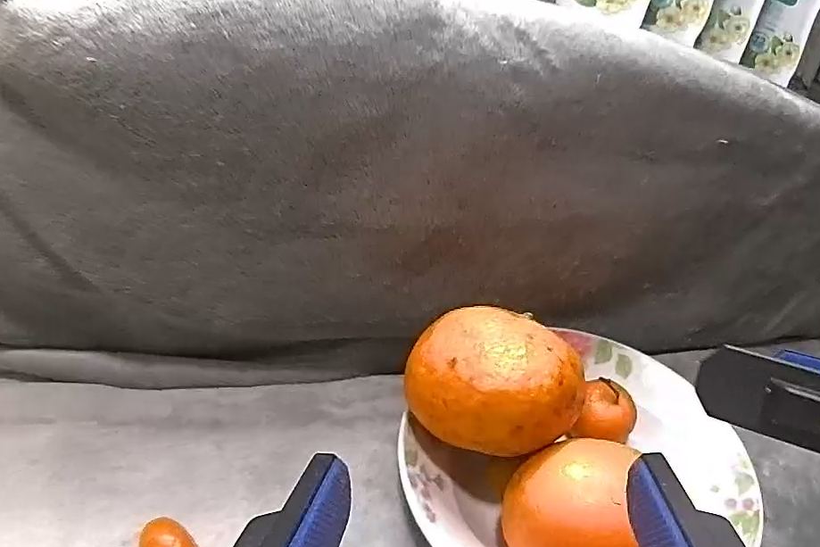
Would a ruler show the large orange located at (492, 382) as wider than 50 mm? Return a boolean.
True

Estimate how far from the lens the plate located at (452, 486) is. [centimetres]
23.2 cm

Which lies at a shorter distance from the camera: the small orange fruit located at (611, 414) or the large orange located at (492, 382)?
The large orange

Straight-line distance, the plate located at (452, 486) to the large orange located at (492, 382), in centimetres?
6.4 cm

